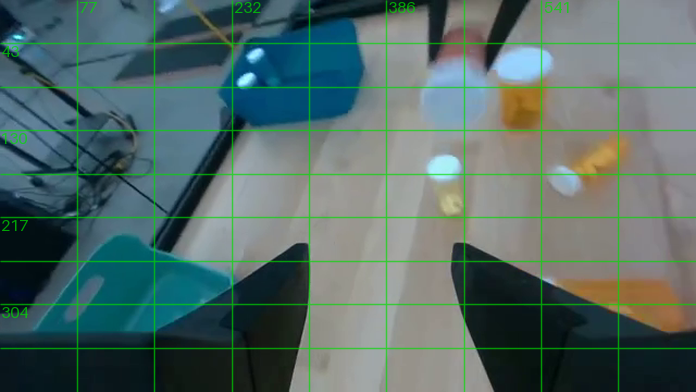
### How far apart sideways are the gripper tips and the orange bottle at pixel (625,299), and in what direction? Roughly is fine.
18 centimetres to the right

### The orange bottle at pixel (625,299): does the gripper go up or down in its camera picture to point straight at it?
Down

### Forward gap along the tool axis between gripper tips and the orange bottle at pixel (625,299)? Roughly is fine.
10 centimetres

